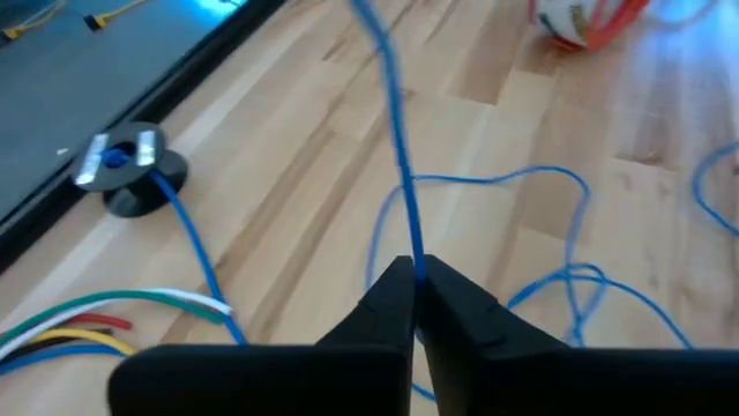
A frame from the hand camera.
How much distance separates the camera from the surface at <210, 214>?
(1) 11 inches (2) 6 inches
1
Distance, the surface at <707, 126> to the surface at <210, 214>?
(1) 5 inches (2) 15 inches (3) 9 inches
2
the camera and the surface at <707, 126> less than 5 inches apart?
(1) No (2) Yes
1
Report the depth difference of the surface at <277, 20> with respect to the surface at <579, 114>.
(1) 15 inches (2) 8 inches (3) 5 inches (4) 3 inches
3
how far away is the surface at <228, 279> from the camera in this shot
(1) 10 inches (2) 6 inches
1
Is the surface at <82, 363> in excess of 20 inches from the lens?
(1) Yes (2) No
2
depth from camera for the surface at <392, 250>
(1) 24 inches (2) 15 inches (3) 10 inches
3
